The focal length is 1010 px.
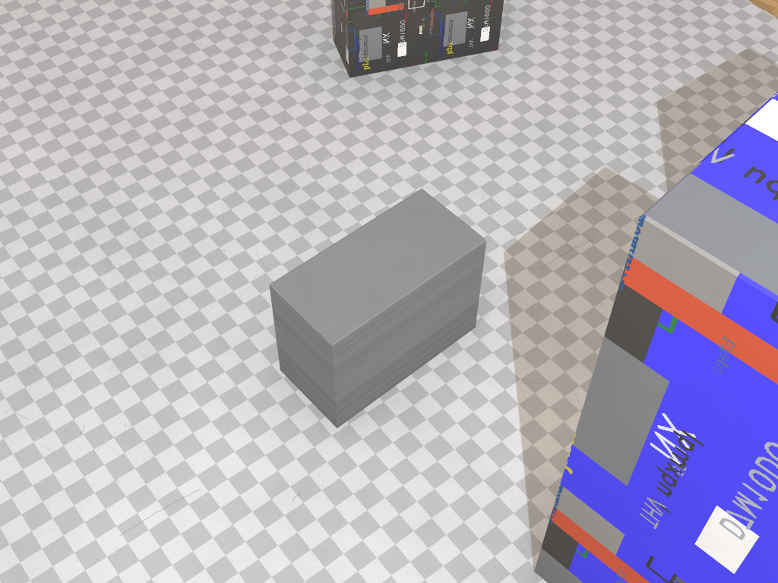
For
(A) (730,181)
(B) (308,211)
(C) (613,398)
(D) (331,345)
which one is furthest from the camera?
(B) (308,211)

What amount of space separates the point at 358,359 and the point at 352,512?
2.48 inches

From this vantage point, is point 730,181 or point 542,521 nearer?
point 730,181

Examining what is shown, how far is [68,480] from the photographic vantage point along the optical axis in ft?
1.381

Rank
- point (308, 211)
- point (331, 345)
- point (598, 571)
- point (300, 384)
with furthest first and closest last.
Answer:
point (308, 211) → point (300, 384) → point (331, 345) → point (598, 571)

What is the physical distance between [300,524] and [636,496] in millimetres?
152

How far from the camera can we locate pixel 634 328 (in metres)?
0.265

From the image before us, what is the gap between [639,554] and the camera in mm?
331

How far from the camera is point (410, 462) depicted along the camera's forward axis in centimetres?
42.8

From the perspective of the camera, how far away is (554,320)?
477 mm

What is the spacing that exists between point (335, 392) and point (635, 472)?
14.8 centimetres

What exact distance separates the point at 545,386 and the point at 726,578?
16.1 cm

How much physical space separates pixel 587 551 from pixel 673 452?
0.085m

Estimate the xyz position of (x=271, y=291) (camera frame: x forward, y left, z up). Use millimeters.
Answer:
(411, 48, 0)

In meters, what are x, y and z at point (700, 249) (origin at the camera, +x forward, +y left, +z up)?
(0.232, -0.072, 0.010)

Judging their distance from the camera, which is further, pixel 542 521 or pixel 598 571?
pixel 542 521

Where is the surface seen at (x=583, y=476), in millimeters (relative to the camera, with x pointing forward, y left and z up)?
(327, -63, -60)

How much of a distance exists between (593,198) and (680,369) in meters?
0.278

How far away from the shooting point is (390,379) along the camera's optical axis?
17.50 inches

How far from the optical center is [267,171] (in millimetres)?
538

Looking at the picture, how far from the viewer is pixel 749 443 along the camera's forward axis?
0.847 feet

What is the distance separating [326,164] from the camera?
0.542 metres
